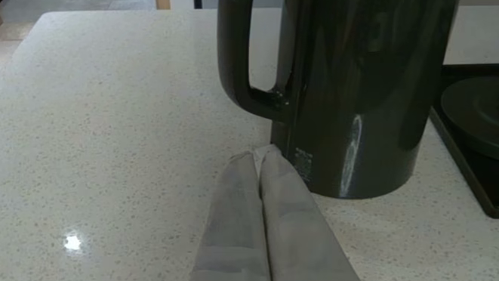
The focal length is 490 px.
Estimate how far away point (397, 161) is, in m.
0.43
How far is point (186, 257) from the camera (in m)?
0.41
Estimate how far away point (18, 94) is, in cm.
62.3
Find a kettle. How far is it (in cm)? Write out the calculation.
Location: (370, 54)
Edges: (217, 58), (444, 58)
Apparent size = 444 - 217 = 227 px
Actual size ~ 17.2 cm
Distance from the camera = focal length * actual size / apparent size = 490 * 17.2 / 227 = 37.1 cm
